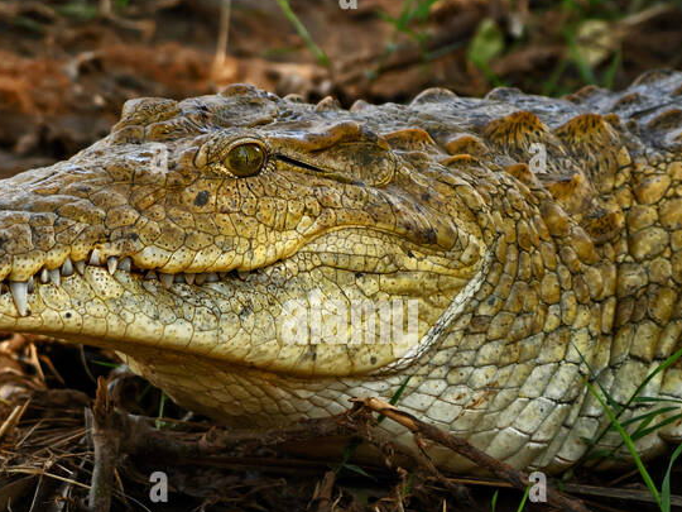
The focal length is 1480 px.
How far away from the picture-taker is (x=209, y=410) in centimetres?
407

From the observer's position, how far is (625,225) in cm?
430

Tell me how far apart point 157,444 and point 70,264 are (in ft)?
1.98

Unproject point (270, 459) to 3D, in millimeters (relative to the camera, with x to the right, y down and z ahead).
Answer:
(-190, 549, 3977)

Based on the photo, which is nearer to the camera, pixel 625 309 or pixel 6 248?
pixel 6 248

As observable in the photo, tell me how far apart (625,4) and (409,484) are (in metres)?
3.79

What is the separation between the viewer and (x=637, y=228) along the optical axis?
4.30 metres

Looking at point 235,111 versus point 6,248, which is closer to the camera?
point 6,248

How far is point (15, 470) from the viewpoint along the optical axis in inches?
147

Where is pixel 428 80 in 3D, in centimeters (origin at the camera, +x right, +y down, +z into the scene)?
(38, -75, 643)

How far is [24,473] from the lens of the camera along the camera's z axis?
376cm

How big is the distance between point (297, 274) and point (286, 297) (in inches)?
3.0

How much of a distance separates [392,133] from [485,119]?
0.42m

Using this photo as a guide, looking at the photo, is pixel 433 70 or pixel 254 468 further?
pixel 433 70

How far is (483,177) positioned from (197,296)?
36.0 inches

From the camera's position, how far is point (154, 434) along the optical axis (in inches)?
153

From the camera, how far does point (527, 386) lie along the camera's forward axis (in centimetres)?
406

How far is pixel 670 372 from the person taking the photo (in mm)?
4216

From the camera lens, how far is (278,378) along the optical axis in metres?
3.85

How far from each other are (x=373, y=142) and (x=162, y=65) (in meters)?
2.76

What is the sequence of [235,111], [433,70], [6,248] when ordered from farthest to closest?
1. [433,70]
2. [235,111]
3. [6,248]

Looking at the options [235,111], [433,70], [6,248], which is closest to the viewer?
[6,248]

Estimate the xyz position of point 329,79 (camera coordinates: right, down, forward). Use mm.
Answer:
(-51, -750, 6412)
